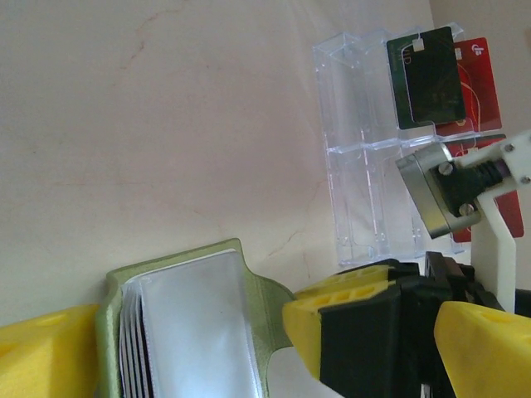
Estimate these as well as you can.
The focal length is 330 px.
Tell me the horizontal and vertical moves to align the end effector with the red credit card near x=474, y=66. (Unit: centimeters) -> 18.0 cm right and 5.4 cm up.
Where along the depth axis is the red credit card near x=474, y=66, counting from the camera, in centimeters? -> Approximately 28.2 cm.
